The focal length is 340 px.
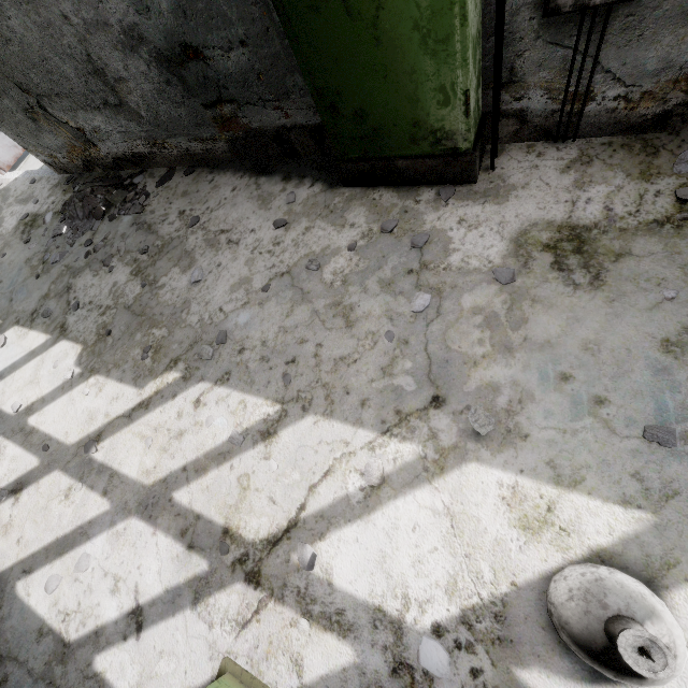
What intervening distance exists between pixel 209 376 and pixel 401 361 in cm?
197

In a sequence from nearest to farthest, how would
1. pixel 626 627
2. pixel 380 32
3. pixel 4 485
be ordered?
1. pixel 626 627
2. pixel 380 32
3. pixel 4 485

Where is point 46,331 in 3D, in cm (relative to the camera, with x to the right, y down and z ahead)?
(-417, -17, 482)

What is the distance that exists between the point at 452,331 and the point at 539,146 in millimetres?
2009

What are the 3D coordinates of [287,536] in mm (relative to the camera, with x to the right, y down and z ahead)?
(-434, 1483, 2645)

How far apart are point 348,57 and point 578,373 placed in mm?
2873

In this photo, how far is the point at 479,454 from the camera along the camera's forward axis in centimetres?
241

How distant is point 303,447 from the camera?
2.88 m

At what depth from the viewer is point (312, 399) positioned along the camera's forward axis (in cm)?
302

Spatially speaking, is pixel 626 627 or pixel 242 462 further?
pixel 242 462

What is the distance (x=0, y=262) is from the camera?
6.14m

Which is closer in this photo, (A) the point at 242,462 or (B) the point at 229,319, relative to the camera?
(A) the point at 242,462

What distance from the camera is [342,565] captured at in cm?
244

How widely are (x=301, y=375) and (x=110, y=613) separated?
100 inches

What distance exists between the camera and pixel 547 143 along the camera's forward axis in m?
3.19

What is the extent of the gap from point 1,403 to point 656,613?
672 centimetres

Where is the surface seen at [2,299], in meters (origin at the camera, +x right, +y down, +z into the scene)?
(-5.56, -0.73, 5.61)

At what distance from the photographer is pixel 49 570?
3279 millimetres

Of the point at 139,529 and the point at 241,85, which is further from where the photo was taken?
the point at 241,85

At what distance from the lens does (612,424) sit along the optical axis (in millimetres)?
2219

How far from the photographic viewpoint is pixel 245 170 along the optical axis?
183 inches

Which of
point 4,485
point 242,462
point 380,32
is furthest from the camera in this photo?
point 4,485

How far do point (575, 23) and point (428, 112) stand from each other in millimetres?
1066
